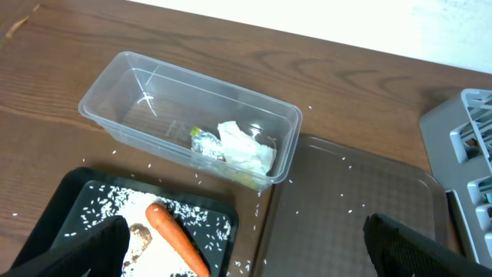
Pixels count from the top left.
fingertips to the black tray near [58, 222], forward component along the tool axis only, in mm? To be level with the black tray near [58, 222], the gripper must still advance 204 mm.
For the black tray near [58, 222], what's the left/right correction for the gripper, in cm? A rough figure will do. To be in line with the black tray near [58, 222], the fingertips should slide 28 cm left.
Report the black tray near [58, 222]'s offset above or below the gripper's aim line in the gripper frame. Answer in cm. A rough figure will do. The up/down move of the end effector in its own frame that lines it up with the black tray near [58, 222] is 20 cm down.
